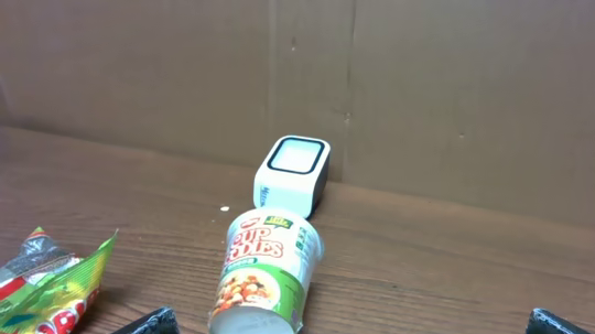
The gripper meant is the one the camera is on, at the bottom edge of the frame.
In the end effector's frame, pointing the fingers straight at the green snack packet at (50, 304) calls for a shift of 9.6in to the left and 5.1in down.
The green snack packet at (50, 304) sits 12.4in from the gripper's fingertips.
